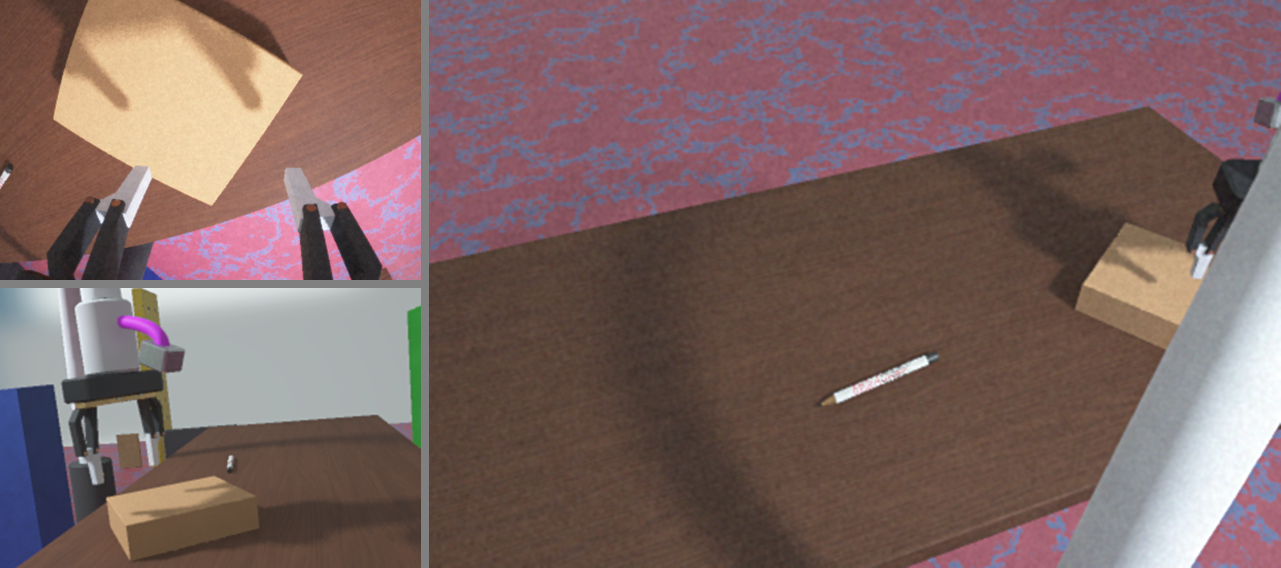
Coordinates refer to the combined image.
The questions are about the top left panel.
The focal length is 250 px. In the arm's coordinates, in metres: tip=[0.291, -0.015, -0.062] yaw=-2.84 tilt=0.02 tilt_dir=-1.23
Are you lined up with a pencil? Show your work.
Pencil: at (1, 180)
Where the gripper would land: (219, 143)
Gap right in the image ≈ -0.317 m
Gap up in the image ≈ -0.091 m
Image right, in the arm's axes = (cos(yaw), sin(yaw)) = (cos(-2.84), sin(-2.84)) = (-0.955, -0.297)
Image up, in the arm's axes = (-sin(yaw), cos(yaw)) = (0.297, -0.955)
Move = gap right × image right + gap up × image up = -0.317 × (-0.955, -0.297) + (-0.091) × (0.297, -0.955) = (0.276, 0.181) m
New position = tip + move = (0.291, -0.015) + (0.276, 0.181) = (0.567, 0.166) m
Length of the move = √(0.276² + 0.181²) = 0.330 m
Lined up (within 0.02 m)? 0.330 ≥ 0.02, so no
